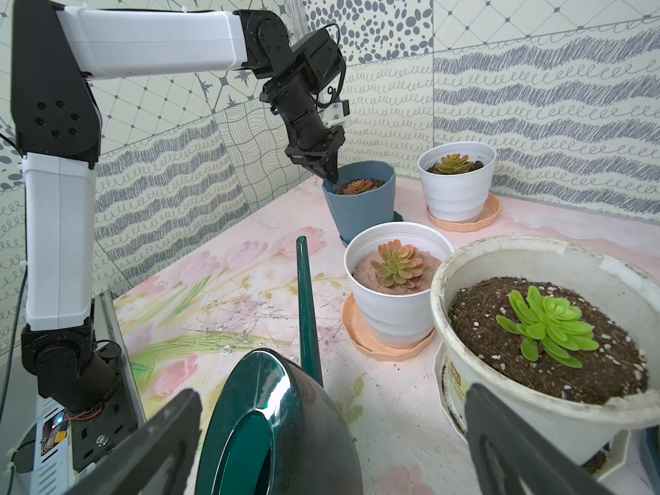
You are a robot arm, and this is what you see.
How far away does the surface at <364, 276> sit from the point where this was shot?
around 356 mm

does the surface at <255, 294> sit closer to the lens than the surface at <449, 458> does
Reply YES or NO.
NO

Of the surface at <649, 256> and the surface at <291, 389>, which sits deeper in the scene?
the surface at <649, 256>

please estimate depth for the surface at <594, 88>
around 436 mm

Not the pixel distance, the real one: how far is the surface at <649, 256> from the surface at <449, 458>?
around 405 mm

